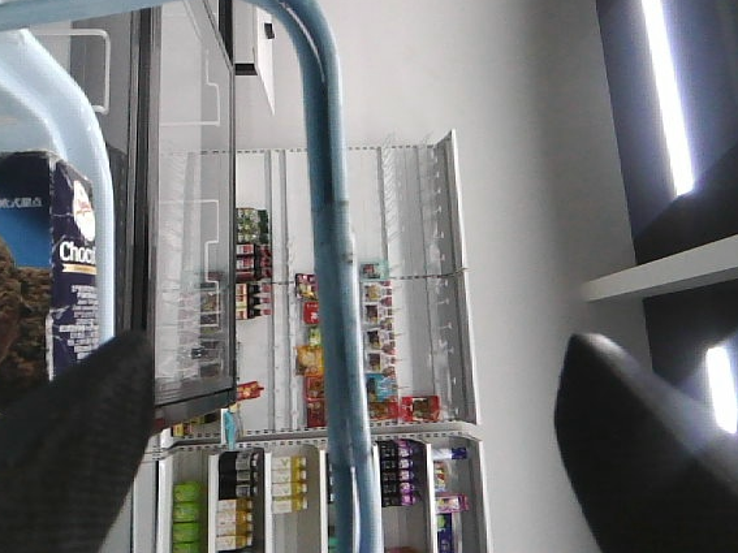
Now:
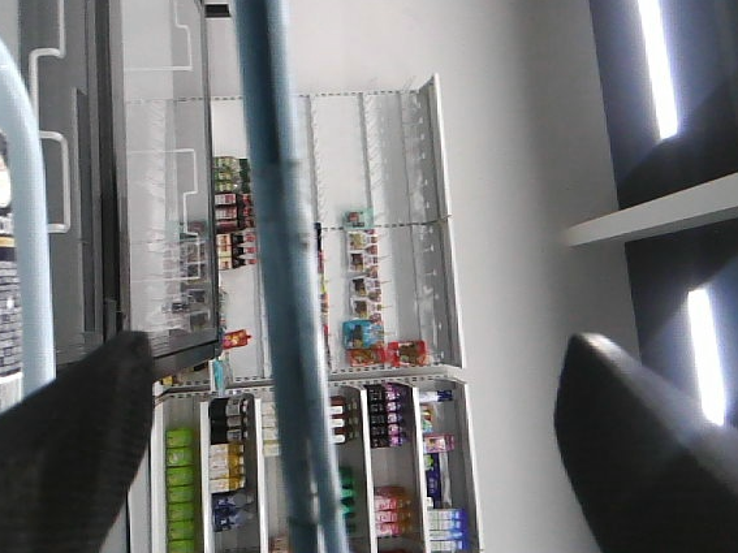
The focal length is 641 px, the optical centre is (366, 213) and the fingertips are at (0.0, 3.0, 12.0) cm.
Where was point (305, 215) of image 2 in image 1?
[350, 240]
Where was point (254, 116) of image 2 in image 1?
[314, 164]
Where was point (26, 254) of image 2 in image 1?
[102, 282]
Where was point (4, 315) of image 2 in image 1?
[86, 331]
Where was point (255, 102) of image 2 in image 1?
[315, 152]
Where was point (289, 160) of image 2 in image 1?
[341, 200]
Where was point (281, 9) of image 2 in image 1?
[338, 81]
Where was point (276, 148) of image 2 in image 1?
[331, 191]
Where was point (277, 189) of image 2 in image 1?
[330, 222]
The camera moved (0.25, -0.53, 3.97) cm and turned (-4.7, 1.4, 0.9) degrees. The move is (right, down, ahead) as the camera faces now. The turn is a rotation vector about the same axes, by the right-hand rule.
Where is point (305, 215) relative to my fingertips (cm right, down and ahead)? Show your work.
Match in image 1: (350, 240)
Lens distortion: small
With the camera's turn undone = (350, 240) rotated by (4.7, -1.4, -0.9) degrees = (334, 188)
Disparity in x = 334 - 305 = 29 px
Pixels from centre = 334 - 366 = -32 px
Depth = (focal length × move right - pixels from centre × move ahead) / disparity = (641 × 0.25 - (-32) × 3.97) / 29 = (160.25 - (-127.04)) / 29 = 287.29 / 29 = 9.9 cm
Right of the camera = (x - centre x) × depth / focal length = (305 - 366) × 9.9 / 641 = -0.9 cm
Down from the camera = (y - centre y) × depth / focal length = (215 - 213) × 9.9 / 641 = 0.0 cm
From the fingertips = (right, down, depth) - fingertips = (-0.9, 0.0, 9.9) - (0.0, 3.0, 12.0) = (-0.9, -3.0, -2.1) cm
Is that point where the fingertips would close? no
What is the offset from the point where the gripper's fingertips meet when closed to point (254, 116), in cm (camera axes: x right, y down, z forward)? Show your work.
Match in image 1: (314, 164)
Lens distortion: small
With the camera's turn undone = (314, 164) rotated by (4.7, -1.4, -0.9) degrees = (296, 111)
Disparity in x = 296 - 254 = 42 px
Pixels from centre = 296 - 366 = -70 px
Depth = (focal length × move right - pixels from centre × move ahead) / disparity = (641 × 0.25 - (-70) × 3.97) / 42 = (160.25 - (-277.9)) / 42 = 438.15 / 42 = 10.4 cm
Right of the camera = (x - centre x) × depth / focal length = (254 - 366) × 10.4 / 641 = -1.8 cm
Down from the camera = (y - centre y) × depth / focal length = (116 - 213) × 10.4 / 641 = -1.6 cm
From the fingertips = (right, down, depth) - fingertips = (-1.8, -1.6, 10.4) - (0.0, 3.0, 12.0) = (-1.8, -4.6, -1.6) cm
Is that point where the fingertips would close? no
